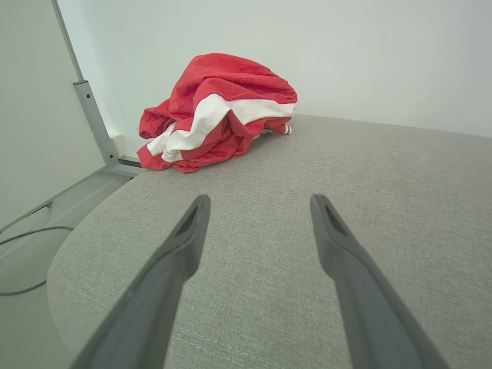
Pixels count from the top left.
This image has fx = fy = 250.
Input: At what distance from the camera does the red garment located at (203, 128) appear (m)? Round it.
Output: 0.31 meters
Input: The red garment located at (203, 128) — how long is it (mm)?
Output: 253 millimeters
